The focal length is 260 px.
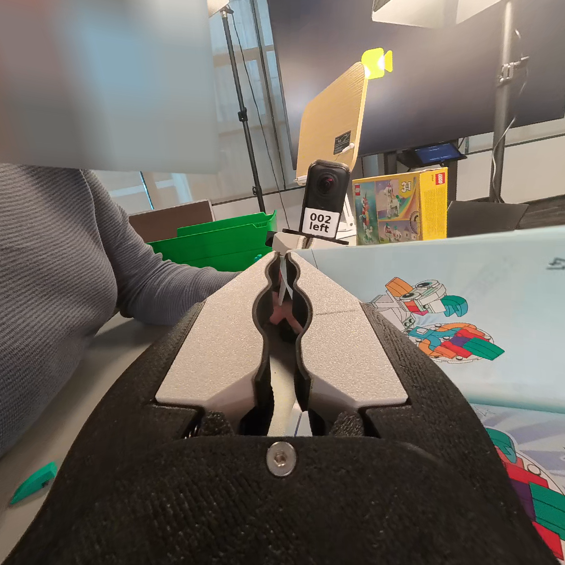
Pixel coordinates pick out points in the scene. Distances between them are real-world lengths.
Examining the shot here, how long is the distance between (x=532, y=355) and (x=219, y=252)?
46.6 cm

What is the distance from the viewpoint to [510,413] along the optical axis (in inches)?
6.49

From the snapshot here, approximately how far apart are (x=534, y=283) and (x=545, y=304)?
16 mm

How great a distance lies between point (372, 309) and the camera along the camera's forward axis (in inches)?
3.68

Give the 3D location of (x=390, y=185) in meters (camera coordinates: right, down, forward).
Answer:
(0.174, -0.157, 0.418)

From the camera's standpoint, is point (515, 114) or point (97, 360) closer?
point (97, 360)

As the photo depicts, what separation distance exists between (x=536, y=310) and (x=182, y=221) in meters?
3.170

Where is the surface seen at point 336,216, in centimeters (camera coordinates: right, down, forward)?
(6.2, -7.6, 29.5)

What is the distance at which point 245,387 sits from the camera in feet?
0.228

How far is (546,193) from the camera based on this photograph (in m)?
3.317

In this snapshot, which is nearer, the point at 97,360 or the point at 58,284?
the point at 58,284

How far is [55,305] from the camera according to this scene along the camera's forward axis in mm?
227

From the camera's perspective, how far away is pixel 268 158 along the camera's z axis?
292.9 cm

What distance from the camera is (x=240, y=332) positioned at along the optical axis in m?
0.085

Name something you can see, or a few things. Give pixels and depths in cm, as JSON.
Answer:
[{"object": "instruction booklet", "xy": [461, 269], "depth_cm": 14.7}, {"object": "green brick", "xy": [34, 482], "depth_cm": 17.7}, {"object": "table", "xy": [12, 519], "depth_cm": 16.5}]

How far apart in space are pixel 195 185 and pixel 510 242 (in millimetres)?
3256

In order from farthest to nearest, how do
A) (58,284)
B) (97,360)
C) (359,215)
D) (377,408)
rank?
(359,215), (97,360), (58,284), (377,408)

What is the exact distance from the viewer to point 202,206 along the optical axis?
2.943 metres
